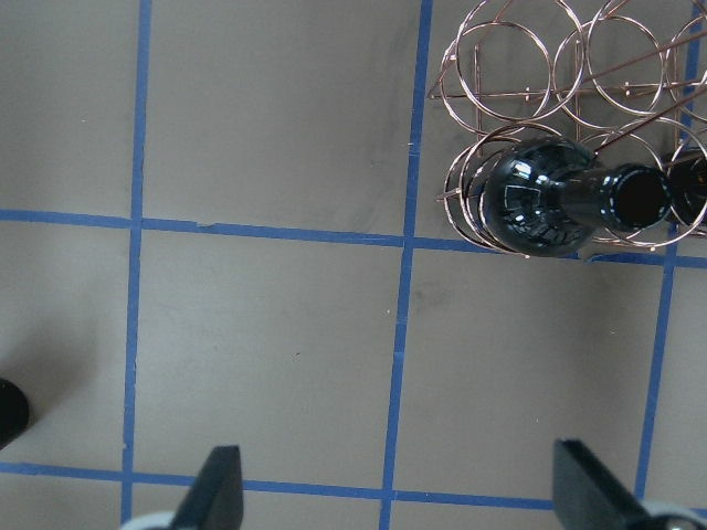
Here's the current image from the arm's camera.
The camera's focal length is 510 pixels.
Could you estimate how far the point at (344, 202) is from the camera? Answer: Its depth is about 45.7 cm.
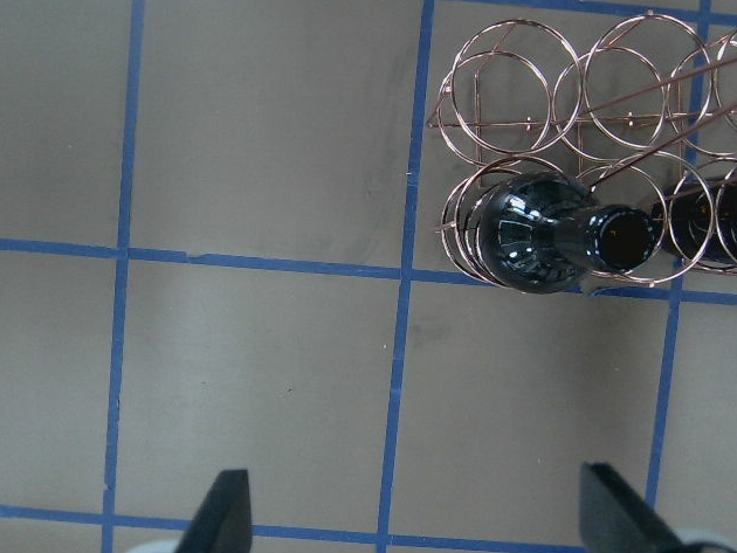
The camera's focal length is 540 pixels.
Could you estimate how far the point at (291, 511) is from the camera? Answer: Its depth is about 48.4 cm.
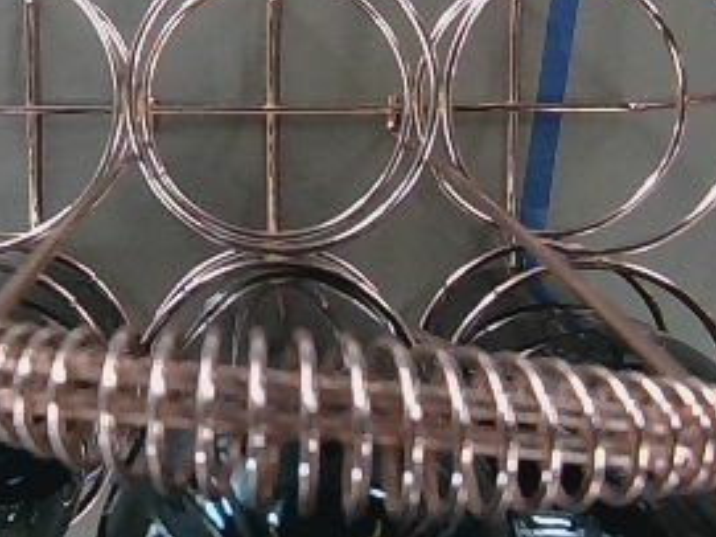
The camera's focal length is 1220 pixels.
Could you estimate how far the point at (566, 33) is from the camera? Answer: Its depth is about 45.1 cm.
